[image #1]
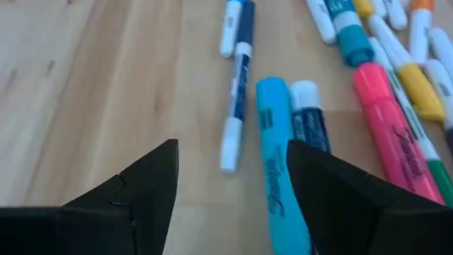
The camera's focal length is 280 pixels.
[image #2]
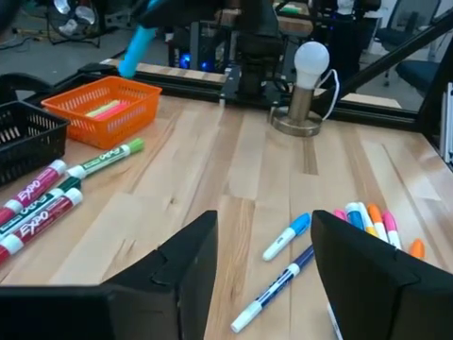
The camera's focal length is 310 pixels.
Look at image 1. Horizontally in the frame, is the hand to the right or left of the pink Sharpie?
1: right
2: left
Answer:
2
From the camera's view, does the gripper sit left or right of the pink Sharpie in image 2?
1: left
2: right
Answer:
2
